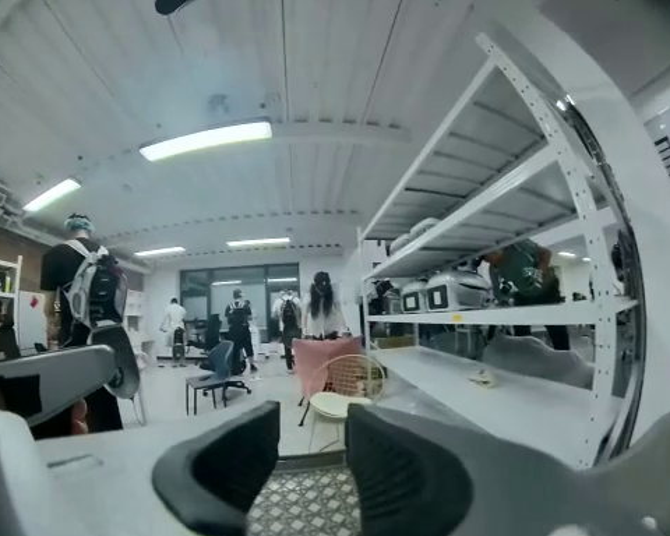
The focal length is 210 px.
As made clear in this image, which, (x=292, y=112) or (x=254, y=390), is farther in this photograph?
(x=254, y=390)

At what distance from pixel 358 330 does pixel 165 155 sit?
4.971 metres

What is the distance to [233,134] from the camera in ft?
4.817

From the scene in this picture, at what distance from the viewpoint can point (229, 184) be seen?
2.677 meters

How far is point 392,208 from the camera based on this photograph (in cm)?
161.8

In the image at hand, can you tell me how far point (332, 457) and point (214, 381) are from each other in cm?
187.3

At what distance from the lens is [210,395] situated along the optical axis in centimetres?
218.6

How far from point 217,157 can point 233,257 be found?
3.471 metres

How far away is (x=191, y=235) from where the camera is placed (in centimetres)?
364.0

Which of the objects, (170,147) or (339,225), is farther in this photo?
(339,225)

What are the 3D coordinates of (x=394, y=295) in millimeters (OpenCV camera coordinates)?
(540, 238, 1884)

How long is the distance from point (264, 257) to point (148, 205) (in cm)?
305.7

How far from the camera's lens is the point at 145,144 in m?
1.274

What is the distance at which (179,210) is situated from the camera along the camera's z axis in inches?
116.11

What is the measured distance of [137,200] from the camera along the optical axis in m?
2.370

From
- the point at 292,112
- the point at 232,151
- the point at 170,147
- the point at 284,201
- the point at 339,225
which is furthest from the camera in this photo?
the point at 339,225

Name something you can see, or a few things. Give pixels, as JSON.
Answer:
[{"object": "mesh table", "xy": [309, 522]}]

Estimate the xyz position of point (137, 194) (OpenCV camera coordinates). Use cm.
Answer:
(-277.4, -118.6, 226.4)
